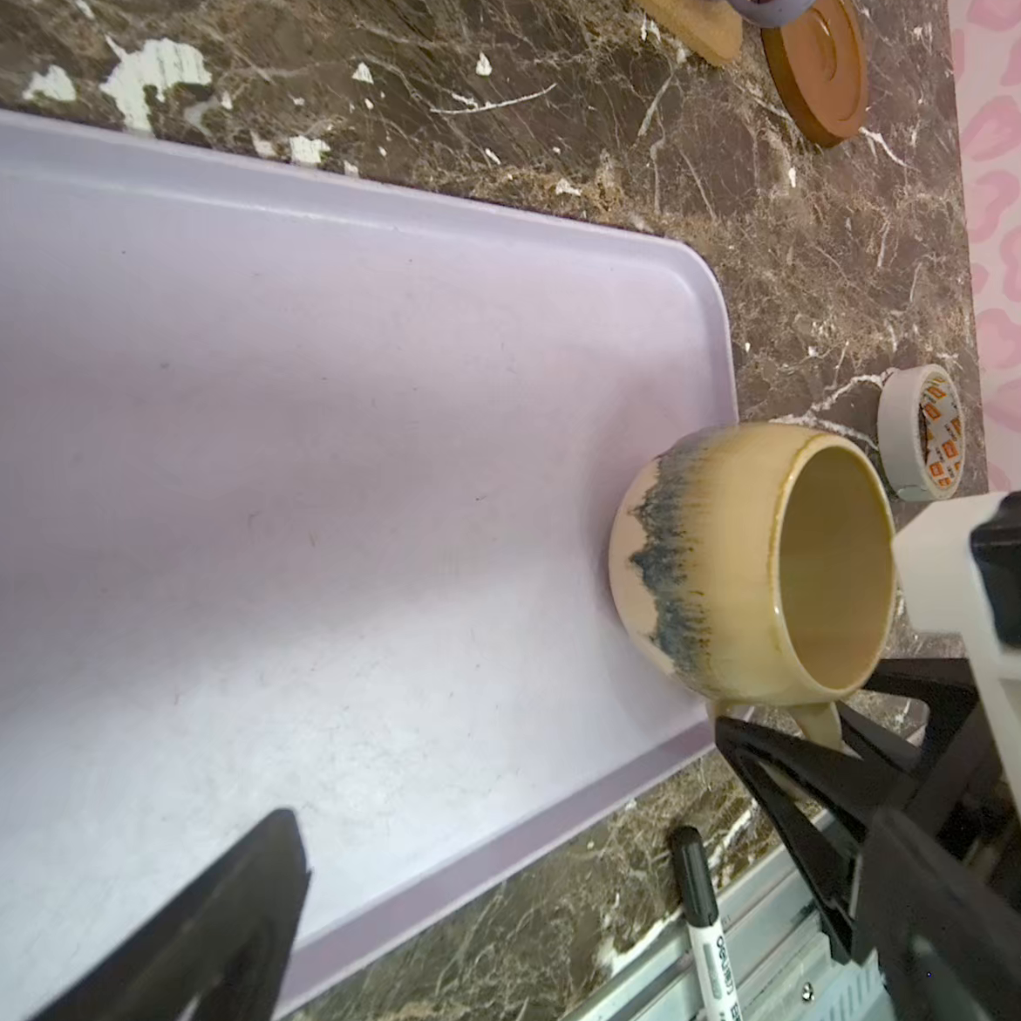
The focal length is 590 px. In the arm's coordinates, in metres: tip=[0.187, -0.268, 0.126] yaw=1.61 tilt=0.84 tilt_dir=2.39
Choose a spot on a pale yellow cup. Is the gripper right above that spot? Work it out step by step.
Pale yellow cup: at (753, 569)
Spot straight below the gripper: (340, 710)
Offset right in the picture: about 0.093 m
Offset up in the picture: about 0.040 m
Picture right, in the arm's axes = (cos(yaw), sin(yaw)) = (cos(1.61), sin(1.61)) = (-0.039, 0.999)
Picture up, in the arm's axes = (-sin(yaw), cos(yaw)) = (-0.999, -0.039)
Move = offset right * picture right + offset up * picture up = 0.093 * (-0.039, 0.999) + 0.040 * (-0.999, -0.039) = (-0.044, 0.091) m
New position = tip + move = (0.187, -0.268) + (-0.044, 0.091) = (0.143, -0.177) m
Length of the move = sqrt((-0.044)^2 + 0.091^2) = 0.101 m
Lined up (within 0.02 m)? 0.101 >= 0.02, so no
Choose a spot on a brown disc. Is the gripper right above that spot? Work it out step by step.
Brown disc: at (818, 57)
Spot straight below the gripper: (340, 710)
Offset right in the picture: about 0.278 m
Offset up in the picture: about 0.340 m
Picture right, in the arm's axes = (cos(yaw), sin(yaw)) = (cos(1.61), sin(1.61)) = (-0.039, 0.999)
Picture up, in the arm's axes = (-sin(yaw), cos(yaw)) = (-0.999, -0.039)
Move = offset right * picture right + offset up * picture up = 0.278 * (-0.039, 0.999) + 0.340 * (-0.999, -0.039) = (-0.351, 0.264) m
New position = tip + move = (0.187, -0.268) + (-0.351, 0.264) = (-0.164, -0.004) m
Length of the move = sqrt((-0.351)^2 + 0.264^2) = 0.439 m
Lined up (within 0.02 m)? 0.439 >= 0.02, so no
